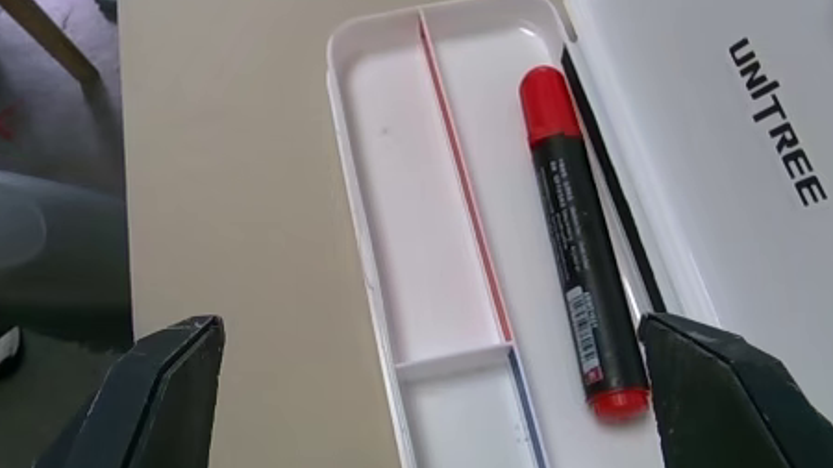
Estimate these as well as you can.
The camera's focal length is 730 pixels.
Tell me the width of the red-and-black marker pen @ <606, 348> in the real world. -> ~0.017 metres
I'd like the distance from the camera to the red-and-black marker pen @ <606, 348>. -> ~0.211 metres
